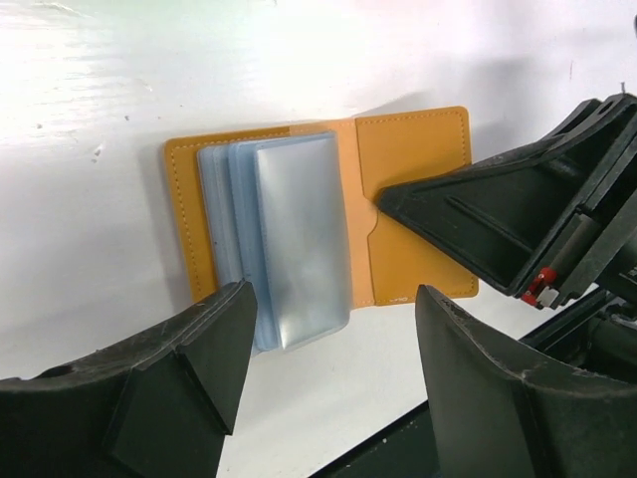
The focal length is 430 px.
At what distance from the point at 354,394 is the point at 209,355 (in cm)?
17.0

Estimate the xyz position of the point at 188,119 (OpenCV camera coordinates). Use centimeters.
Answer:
(-5.3, -4.9, 18.0)

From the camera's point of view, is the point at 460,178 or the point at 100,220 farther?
the point at 460,178

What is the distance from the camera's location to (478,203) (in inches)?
8.13

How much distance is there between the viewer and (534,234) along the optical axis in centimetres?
19.9

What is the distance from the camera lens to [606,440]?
0.04 meters

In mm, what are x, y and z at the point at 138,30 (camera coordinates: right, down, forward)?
(-67, -78, 166)

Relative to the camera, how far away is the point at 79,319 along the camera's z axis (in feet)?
0.56

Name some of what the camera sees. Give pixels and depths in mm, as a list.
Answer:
- pale blue-grey sleeves (293, 234): 183 mm

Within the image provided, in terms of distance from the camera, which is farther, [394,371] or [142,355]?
[394,371]

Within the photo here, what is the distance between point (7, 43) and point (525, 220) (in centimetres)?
21.3

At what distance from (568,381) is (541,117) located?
308 mm

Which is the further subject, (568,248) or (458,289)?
(458,289)

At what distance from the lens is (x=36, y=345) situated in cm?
16.4

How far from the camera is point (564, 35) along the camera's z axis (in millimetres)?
319

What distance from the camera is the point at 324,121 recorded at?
8.34 inches

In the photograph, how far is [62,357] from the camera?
6.66 inches

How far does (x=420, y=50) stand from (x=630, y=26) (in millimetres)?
275
